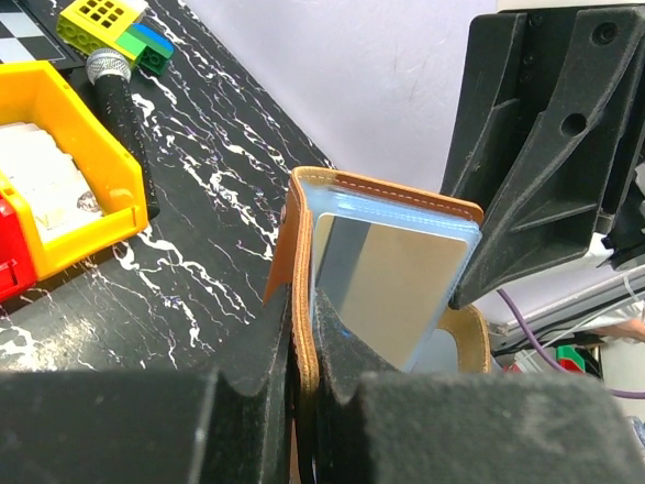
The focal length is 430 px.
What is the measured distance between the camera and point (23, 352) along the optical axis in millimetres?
336

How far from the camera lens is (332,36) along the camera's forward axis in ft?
2.310

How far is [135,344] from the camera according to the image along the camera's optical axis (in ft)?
1.303

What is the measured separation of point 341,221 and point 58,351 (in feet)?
1.071

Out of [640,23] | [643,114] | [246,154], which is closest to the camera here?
[640,23]

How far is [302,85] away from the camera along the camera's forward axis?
0.763 metres

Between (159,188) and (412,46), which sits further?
(412,46)

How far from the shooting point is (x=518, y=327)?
79.0 cm

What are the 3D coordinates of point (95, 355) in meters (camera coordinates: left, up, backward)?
(0.200, -0.100, -0.369)

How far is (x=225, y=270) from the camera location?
509mm

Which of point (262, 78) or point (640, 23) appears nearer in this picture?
point (640, 23)

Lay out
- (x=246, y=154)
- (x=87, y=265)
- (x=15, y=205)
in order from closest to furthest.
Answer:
(x=15, y=205)
(x=87, y=265)
(x=246, y=154)

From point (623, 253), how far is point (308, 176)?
0.492m

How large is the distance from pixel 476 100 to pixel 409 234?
8.1 cm

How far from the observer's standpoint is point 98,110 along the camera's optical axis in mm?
489

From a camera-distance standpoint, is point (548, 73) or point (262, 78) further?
point (262, 78)

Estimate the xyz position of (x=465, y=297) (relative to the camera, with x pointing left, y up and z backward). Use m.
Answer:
(-0.055, -0.021, -0.167)

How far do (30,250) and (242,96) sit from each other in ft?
1.550

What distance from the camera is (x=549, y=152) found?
0.166m

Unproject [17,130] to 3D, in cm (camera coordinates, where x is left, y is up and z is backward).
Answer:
(30.2, 11.0, -41.1)

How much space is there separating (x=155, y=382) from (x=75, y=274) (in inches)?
16.70

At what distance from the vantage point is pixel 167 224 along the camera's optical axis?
490 millimetres

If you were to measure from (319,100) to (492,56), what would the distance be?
604 mm
